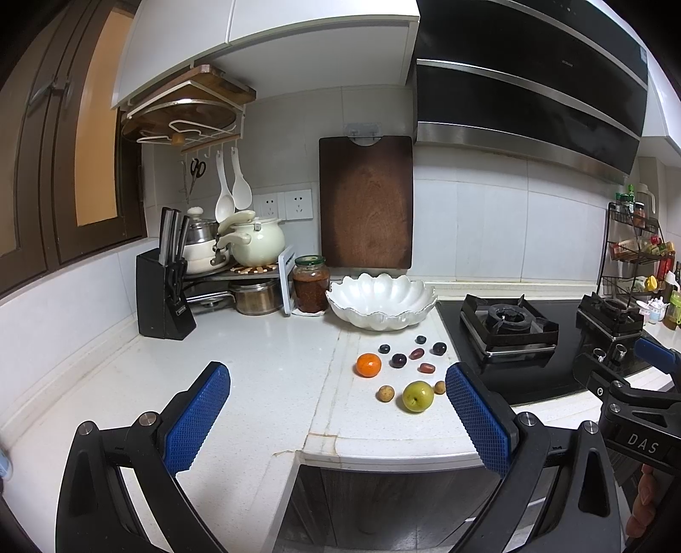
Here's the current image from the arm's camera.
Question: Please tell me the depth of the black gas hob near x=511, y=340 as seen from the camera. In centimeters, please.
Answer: Maybe 44.5 cm.

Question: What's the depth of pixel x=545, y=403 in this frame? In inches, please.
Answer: Depth: 12.2 in.

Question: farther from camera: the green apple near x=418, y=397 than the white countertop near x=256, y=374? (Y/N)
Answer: N

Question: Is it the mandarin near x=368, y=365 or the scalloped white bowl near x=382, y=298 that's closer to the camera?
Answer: The mandarin sits closer.

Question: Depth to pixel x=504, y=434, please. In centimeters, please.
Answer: Somewhere near 6.1 cm.

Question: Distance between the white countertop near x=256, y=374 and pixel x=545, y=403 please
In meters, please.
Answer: ~0.533 m

